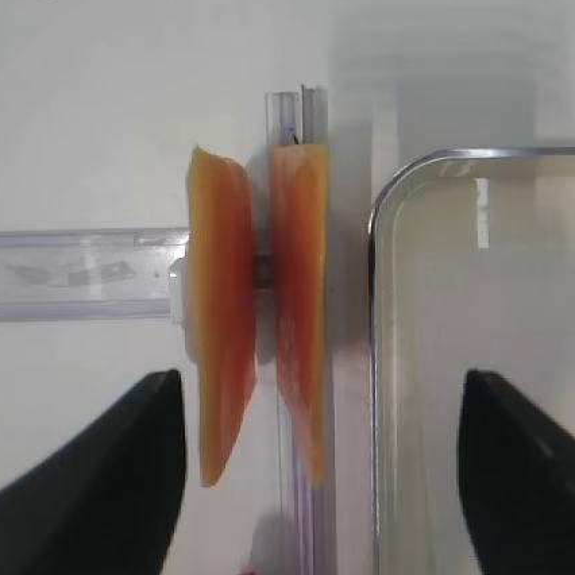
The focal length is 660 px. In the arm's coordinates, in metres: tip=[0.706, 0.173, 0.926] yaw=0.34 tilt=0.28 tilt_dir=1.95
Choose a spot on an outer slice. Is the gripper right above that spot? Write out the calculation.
Outer slice: at (219, 281)
Spot straight below the gripper: (322, 337)
Gap right in the image ≈ -0.026 m
Gap up in the image ≈ 0.014 m
Image right, in the arm's axes = (cos(yaw), sin(yaw)) = (cos(0.34), sin(0.34)) = (0.943, 0.333)
Image up, in the arm's axes = (-sin(yaw), cos(yaw)) = (-0.333, 0.943)
Move = gap right × image right + gap up × image up = -0.026 × (0.943, 0.333) + 0.014 × (-0.333, 0.943) = (-0.029, 0.005) m
Goal = tip + move = (0.706, 0.173) + (-0.029, 0.005) = (0.677, 0.178) m
Length of the move = √((-0.029)² + 0.005²) = 0.029 m
Lined up (within 0.02 m)? 0.029 ≥ 0.02, so no
